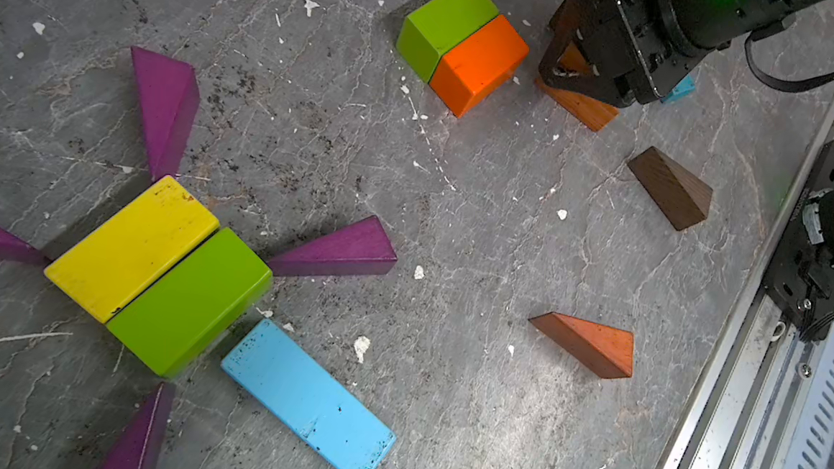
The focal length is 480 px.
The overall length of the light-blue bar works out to 8.6 cm.
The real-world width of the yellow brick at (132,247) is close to 3.1 cm.
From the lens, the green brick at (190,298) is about 20.8 cm away.
